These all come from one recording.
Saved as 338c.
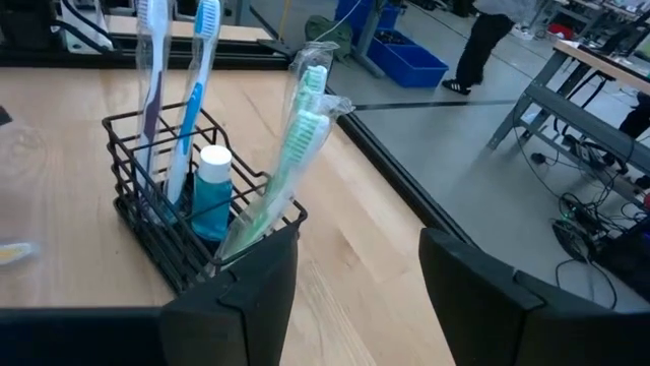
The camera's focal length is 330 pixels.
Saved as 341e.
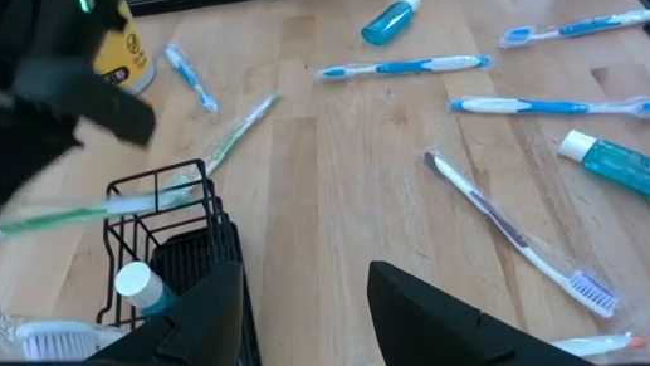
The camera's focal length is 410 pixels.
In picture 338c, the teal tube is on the left.
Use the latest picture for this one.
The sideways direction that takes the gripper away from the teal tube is left.
